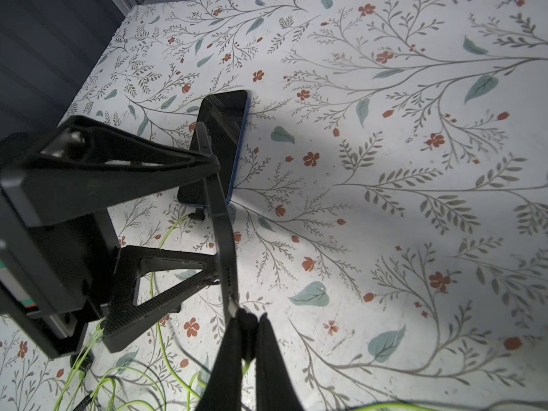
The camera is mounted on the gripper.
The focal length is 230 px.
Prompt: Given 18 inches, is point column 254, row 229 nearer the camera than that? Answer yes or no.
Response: yes

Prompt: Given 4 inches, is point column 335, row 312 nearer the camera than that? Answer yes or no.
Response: no

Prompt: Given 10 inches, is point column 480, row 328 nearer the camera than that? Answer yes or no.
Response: yes

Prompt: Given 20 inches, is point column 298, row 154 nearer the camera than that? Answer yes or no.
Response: yes

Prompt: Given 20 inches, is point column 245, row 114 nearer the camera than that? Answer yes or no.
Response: yes

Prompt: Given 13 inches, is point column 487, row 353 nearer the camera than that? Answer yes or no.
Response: yes

